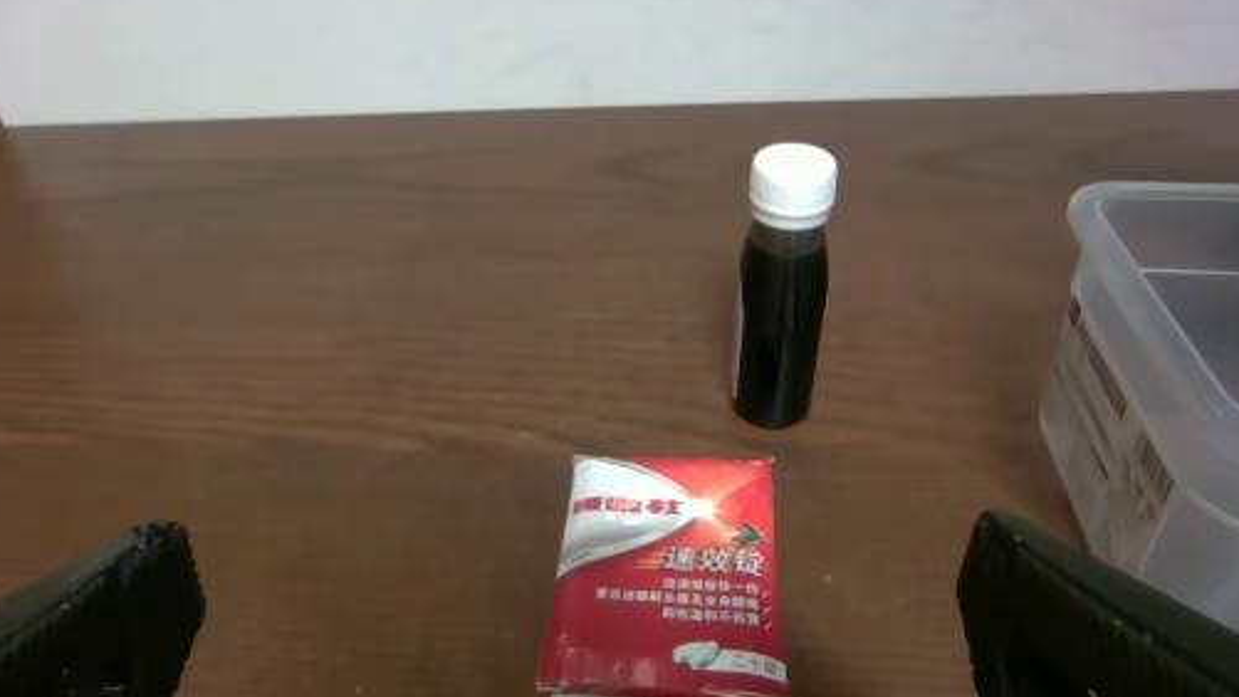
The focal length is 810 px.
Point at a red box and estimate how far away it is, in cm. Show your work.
Pixel: (666, 584)
Opposite edges: (557, 585), (777, 585)
Size in pixels = 777 - 557 = 220 px
True size ≈ 5.6 cm
Depth = focal length · true size / size in pixels = 810 · 5.6 / 220 = 20.6 cm
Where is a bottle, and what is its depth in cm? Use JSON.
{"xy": [787, 290], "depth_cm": 29.5}
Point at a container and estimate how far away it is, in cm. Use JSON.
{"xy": [1222, 409], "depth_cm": 20.3}
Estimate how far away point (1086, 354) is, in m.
0.281
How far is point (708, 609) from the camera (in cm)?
20.1
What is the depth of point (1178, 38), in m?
0.533
